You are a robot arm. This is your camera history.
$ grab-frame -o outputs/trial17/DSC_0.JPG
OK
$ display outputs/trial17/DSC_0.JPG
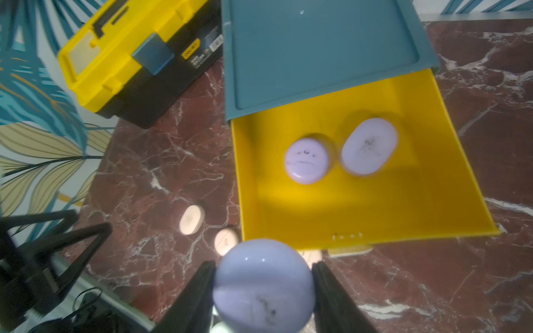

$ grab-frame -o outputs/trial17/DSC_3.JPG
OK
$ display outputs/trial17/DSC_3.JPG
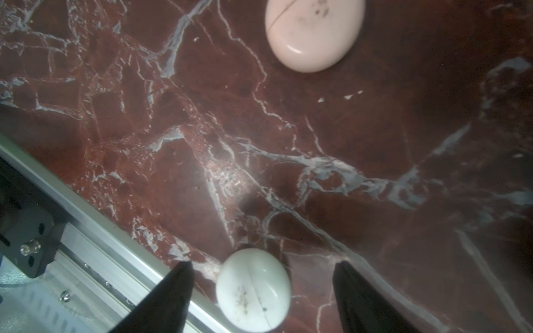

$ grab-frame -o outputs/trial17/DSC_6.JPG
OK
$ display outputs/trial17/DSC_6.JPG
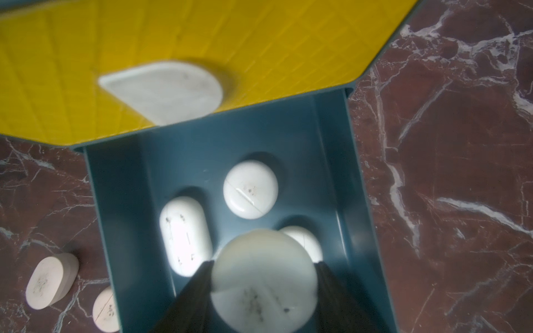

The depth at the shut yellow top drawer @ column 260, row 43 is 6.8 cm.
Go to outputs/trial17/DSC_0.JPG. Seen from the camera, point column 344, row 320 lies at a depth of 6.1 cm.
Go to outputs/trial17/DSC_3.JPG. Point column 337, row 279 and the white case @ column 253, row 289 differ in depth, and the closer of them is point column 337, row 279.
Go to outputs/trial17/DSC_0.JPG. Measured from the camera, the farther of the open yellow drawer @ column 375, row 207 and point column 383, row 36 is the open yellow drawer @ column 375, row 207.
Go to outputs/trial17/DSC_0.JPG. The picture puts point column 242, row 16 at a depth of 22.3 cm.
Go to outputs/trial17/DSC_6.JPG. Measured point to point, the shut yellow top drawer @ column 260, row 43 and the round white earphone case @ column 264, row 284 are 8.9 cm apart.
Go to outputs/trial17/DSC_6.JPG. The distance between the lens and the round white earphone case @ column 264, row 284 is 7.8 cm.
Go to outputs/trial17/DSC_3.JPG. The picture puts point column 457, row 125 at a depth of 10.0 cm.
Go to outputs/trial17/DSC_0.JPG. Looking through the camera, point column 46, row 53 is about 45.9 cm away.
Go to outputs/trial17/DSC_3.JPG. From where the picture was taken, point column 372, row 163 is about 11.1 cm away.
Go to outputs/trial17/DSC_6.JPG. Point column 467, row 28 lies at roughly 27.3 cm from the camera.
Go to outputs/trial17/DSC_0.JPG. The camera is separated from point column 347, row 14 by 18.5 cm.
